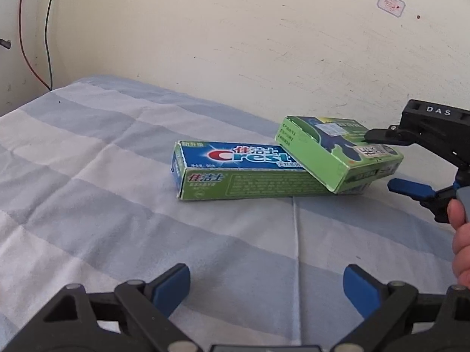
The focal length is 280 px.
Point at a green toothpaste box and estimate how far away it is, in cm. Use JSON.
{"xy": [206, 170], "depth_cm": 19.3}
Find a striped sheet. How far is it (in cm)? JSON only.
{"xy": [74, 193], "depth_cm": 17.7}
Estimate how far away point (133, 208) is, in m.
0.186
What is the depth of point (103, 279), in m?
0.140
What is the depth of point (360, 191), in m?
0.288
